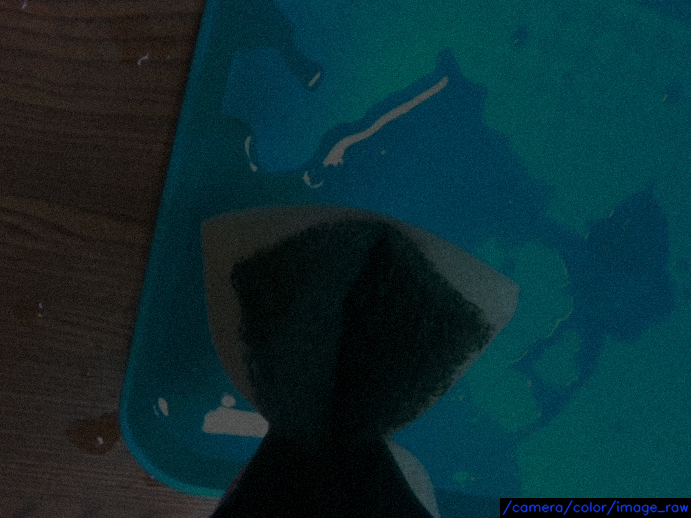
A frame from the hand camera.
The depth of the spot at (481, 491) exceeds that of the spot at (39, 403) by 61 mm.
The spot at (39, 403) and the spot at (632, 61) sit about 336 mm from each other.
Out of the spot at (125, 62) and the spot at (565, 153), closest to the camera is the spot at (125, 62).
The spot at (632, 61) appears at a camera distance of 230 mm.
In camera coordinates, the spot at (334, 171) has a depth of 218 mm.
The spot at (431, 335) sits 73 mm from the camera.
